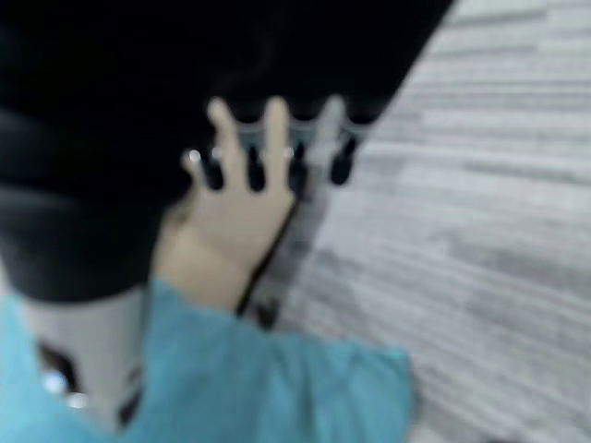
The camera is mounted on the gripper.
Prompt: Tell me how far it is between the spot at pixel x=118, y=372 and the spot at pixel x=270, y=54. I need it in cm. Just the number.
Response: 10.7

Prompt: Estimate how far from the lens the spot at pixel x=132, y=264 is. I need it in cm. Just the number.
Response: 7.1

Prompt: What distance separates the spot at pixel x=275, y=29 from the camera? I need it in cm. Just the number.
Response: 5.6

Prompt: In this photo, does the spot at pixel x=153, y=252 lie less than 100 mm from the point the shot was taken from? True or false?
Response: true

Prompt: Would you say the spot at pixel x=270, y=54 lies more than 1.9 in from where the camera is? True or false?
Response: true

